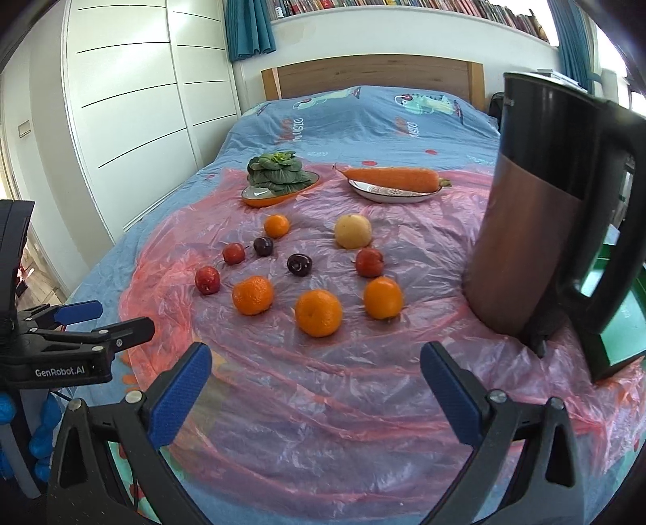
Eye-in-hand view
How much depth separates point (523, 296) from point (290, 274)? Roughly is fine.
139 millimetres.
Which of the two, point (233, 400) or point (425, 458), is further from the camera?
Point (233, 400).
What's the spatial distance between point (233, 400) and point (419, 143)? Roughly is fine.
935 millimetres.
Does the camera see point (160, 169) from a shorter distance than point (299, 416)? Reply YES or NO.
NO.
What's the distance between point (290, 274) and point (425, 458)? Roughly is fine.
243 millimetres.
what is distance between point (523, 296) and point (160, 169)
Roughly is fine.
1388 millimetres.
